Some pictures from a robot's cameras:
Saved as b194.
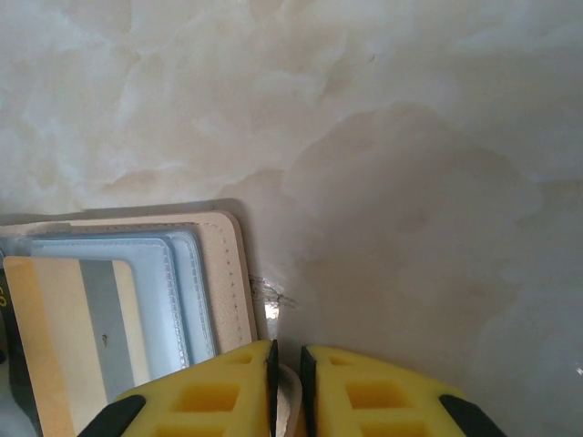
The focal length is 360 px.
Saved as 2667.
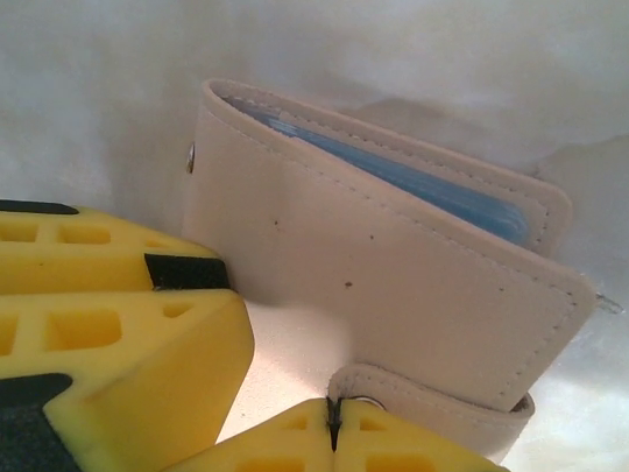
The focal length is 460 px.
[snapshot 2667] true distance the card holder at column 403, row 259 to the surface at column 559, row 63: 0.041 metres.
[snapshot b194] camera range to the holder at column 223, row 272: 0.090 metres.
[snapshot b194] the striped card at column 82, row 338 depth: 0.114 metres.
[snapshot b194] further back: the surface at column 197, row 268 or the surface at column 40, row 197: The surface at column 40, row 197.
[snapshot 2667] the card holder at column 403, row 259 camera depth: 0.081 metres.
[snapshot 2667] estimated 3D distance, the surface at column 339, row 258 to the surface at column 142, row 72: 0.062 metres.
